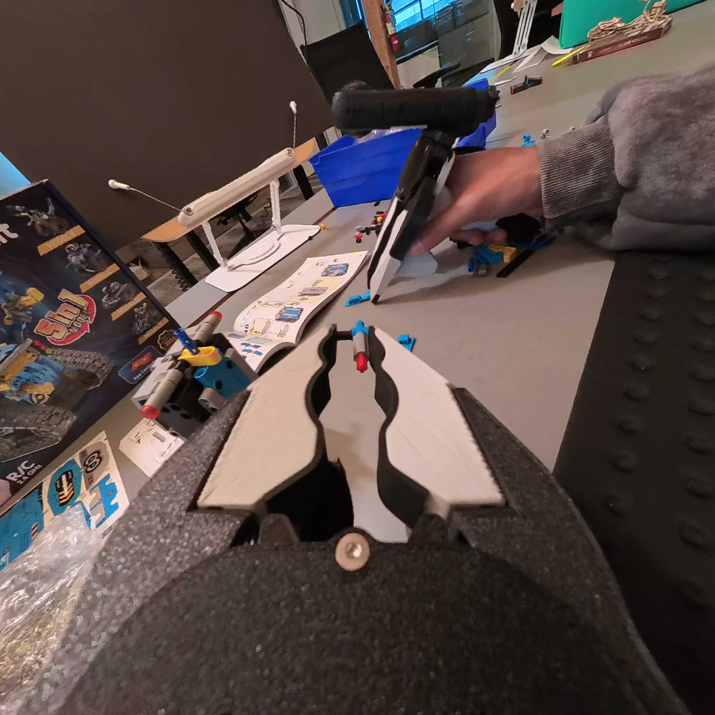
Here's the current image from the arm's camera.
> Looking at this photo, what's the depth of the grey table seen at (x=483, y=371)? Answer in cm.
The grey table seen at (x=483, y=371) sits about 23 cm away.
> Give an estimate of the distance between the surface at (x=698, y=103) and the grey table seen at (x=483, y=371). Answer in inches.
It's about 8 in.
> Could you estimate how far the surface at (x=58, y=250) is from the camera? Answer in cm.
The camera is 32 cm from the surface at (x=58, y=250).
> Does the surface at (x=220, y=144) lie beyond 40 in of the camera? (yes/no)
no
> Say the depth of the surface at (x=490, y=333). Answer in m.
Somewhere near 0.25 m.
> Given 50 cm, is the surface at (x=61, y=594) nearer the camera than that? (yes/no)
yes
